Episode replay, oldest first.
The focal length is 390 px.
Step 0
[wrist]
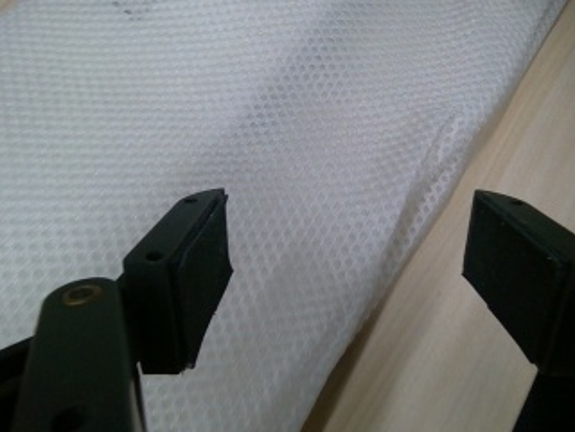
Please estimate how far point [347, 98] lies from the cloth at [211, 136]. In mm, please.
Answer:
approx. 59 mm
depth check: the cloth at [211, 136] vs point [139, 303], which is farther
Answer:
the cloth at [211, 136]
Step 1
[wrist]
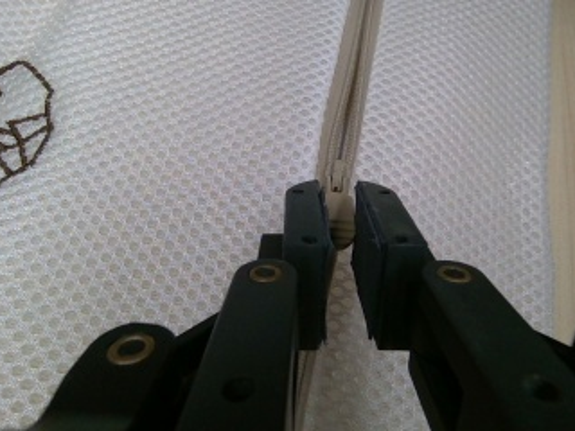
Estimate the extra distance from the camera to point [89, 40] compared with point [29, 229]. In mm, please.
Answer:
approx. 24 mm
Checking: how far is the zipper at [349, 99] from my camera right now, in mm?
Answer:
approx. 148 mm
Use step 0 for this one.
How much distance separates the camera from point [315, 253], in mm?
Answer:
approx. 148 mm
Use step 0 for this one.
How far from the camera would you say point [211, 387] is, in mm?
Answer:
approx. 137 mm
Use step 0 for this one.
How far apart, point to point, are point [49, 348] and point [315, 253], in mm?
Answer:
approx. 98 mm
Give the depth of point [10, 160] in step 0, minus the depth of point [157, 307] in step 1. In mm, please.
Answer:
44 mm
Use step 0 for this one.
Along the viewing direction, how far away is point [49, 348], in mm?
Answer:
approx. 61 mm
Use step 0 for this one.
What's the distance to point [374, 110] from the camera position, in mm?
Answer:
approx. 163 mm
